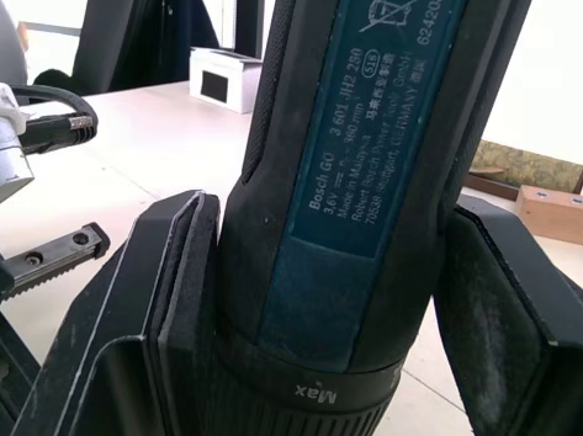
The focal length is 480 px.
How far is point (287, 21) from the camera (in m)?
0.065
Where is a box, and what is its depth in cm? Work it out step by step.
Pixel: (223, 78)
Edges: (218, 103), (228, 51)
Size in the image = sqrt((228 - 218)^2 + (103 - 51)^2) = 53 px
Actual size ≈ 7.8 cm
Depth = focal length * actual size / size in the image = 480 * 7.8 / 53 = 70.6 cm
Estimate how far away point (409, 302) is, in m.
0.074
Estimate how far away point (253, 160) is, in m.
0.072
